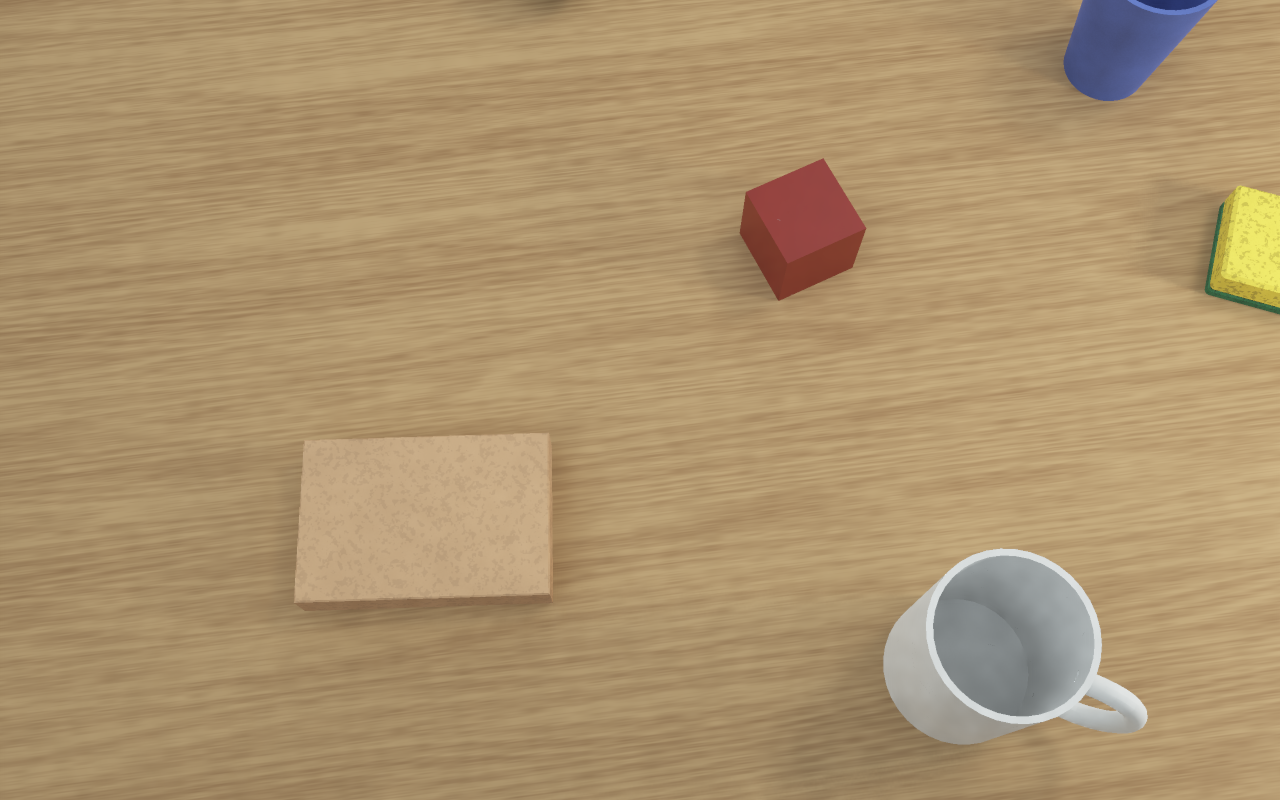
Along the viewing direction, how far away is the cube seen at (801, 229), in centimeters? Answer in JSON. Answer: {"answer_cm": 65.5}
Need depth of the spot at (545, 286) from the camera. Report lengths in centimeters. Answer in JSON. Answer: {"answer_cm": 69.5}
What's the distance to the box seen at (425, 522) from the camera position, in centimeters? Answer in JSON. Answer: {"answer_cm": 62.5}
How far does the mug seen at (1002, 653) lie from the point of view of this shot, in centimeters? Answer in JSON. Answer: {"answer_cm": 62.1}
For the log: distance between the mug seen at (1002, 653) and the spot at (1146, 50), in centimeters? Answer in JSON. Answer: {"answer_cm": 33.4}
